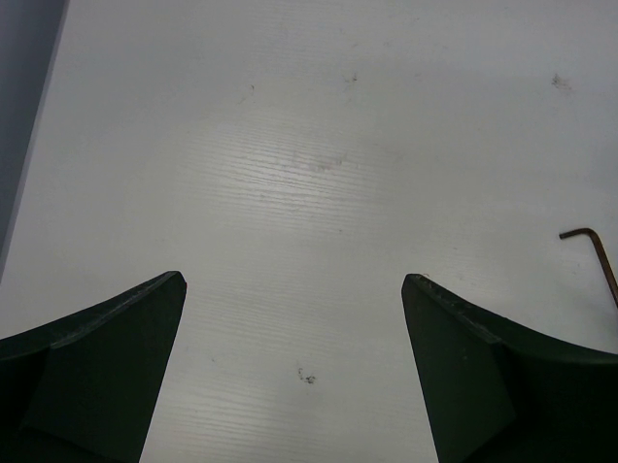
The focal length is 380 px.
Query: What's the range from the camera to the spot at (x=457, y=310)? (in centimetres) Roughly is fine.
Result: The spot at (x=457, y=310) sits about 10 centimetres away.
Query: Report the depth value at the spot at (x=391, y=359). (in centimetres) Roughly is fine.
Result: I'd estimate 32 centimetres.
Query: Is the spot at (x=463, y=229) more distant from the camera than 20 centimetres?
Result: Yes
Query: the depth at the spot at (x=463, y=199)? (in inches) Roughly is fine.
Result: About 13 inches from the camera.
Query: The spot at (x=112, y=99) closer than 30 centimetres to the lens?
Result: No
